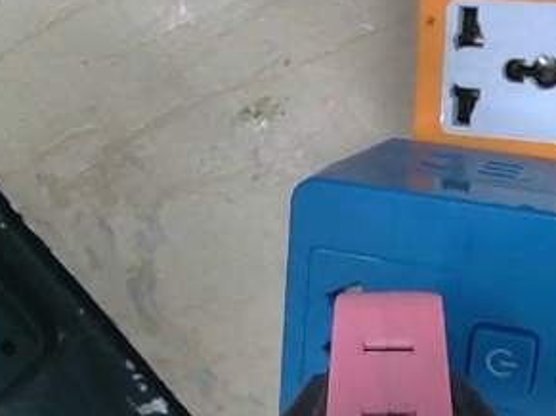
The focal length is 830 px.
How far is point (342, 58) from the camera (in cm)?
24.7
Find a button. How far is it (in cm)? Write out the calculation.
Position in the image: (501, 348)
Endpoints: (470, 358), (533, 367)
Apparent size = sqrt((533 - 470)^2 + (367 - 358)^2) = 64 px
Real size: about 1.2 cm
Depth = focal length * real size / apparent size = 830 * 1.2 / 64 = 15.6 cm
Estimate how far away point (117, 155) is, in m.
0.27
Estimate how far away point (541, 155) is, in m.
0.21
